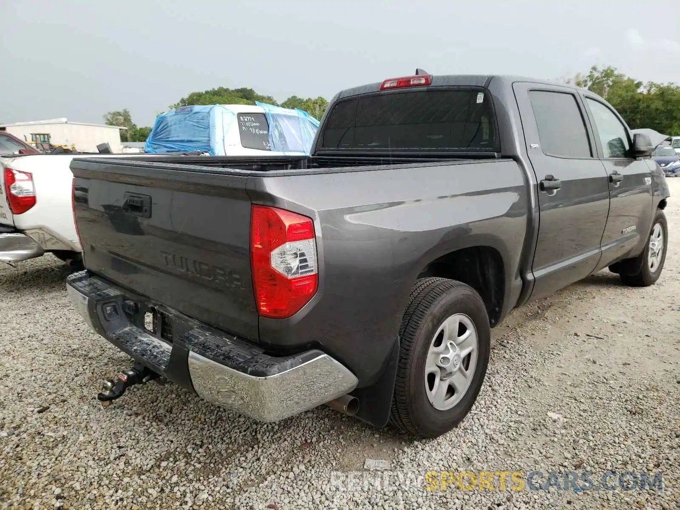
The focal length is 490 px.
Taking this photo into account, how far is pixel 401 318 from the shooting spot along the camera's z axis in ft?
7.11

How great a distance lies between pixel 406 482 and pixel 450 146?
2.05 m

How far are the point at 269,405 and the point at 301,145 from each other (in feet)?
21.9

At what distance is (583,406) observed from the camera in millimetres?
2830

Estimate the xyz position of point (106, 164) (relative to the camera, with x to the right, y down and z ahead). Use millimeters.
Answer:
(-1175, -456, 2451)

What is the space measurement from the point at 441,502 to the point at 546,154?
7.13ft

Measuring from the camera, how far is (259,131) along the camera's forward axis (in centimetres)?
735

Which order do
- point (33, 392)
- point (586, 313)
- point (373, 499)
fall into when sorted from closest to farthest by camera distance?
point (373, 499), point (33, 392), point (586, 313)

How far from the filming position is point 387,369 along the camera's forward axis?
217cm

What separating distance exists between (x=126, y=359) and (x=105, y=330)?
1.01 meters

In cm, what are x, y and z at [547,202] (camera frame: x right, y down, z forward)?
(127, -32, 300)

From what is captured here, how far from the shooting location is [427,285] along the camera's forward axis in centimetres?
240

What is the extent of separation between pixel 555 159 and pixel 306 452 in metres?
2.36

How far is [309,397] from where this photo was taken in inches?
74.2

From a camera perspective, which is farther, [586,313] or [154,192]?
[586,313]

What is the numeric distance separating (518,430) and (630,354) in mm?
1468

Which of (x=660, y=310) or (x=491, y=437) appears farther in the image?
(x=660, y=310)

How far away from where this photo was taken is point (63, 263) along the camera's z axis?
6.04 meters

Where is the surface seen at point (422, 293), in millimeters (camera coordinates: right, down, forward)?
(393, 182, 2334)

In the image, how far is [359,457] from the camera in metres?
2.40

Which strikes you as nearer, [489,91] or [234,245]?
[234,245]

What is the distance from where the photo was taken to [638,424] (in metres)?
2.63

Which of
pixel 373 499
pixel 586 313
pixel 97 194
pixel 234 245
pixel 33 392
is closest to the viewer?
pixel 234 245
